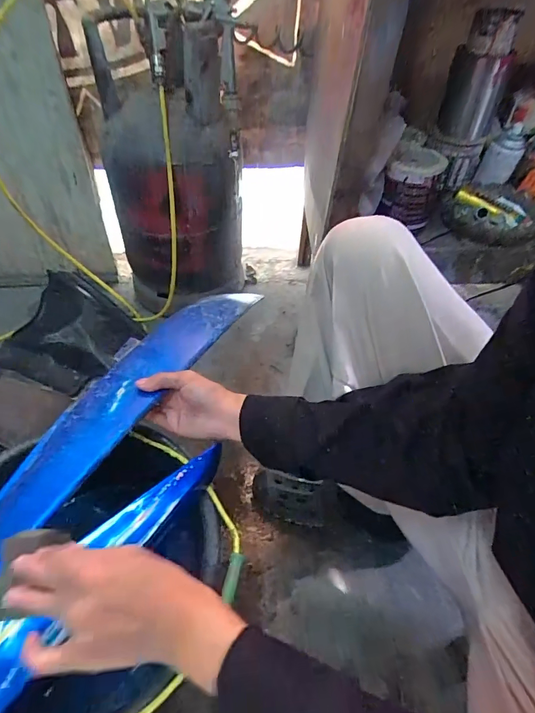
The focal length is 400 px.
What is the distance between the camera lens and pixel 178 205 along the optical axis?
2.634 ft

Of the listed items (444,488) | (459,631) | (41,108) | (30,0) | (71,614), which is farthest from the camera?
(41,108)

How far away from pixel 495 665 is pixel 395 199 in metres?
0.663

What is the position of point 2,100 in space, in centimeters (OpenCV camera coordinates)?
(-53.1, -51.2, 77.6)

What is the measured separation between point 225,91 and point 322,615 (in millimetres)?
885

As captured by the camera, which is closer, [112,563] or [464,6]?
[112,563]

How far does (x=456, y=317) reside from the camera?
1.385 ft

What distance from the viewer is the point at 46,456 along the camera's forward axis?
0.445m

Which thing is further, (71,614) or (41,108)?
(41,108)

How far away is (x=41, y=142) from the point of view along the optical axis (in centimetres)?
87.8

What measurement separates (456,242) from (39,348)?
0.877 metres

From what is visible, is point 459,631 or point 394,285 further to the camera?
point 459,631

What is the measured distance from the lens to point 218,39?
0.714 m

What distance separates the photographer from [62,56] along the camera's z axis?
86.7 centimetres

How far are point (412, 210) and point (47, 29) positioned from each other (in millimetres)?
817

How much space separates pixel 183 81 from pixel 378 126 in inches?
16.97

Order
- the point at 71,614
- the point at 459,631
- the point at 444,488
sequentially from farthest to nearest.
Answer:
the point at 459,631
the point at 444,488
the point at 71,614

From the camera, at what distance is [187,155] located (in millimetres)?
751

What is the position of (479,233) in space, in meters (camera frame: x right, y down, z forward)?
(0.402, -0.234, 0.763)

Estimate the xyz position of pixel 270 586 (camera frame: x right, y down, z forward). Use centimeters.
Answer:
(0.4, 35.4, 63.9)

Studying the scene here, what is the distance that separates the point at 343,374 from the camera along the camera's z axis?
0.459 metres

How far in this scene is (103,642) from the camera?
1.029ft

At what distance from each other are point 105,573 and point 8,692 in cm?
13.3
